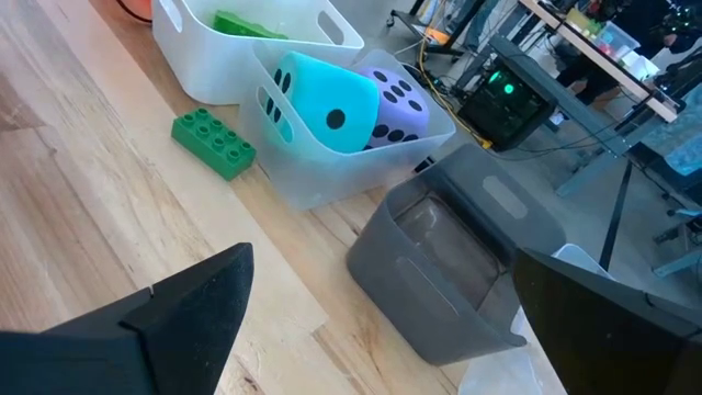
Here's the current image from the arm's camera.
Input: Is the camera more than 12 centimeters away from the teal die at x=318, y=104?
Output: Yes
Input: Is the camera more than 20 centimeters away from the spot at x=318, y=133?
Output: Yes
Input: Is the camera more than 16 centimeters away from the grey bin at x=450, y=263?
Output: Yes
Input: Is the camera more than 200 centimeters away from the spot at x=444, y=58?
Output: Yes
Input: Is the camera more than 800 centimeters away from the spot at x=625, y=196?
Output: No
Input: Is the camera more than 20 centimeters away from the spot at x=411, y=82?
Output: Yes
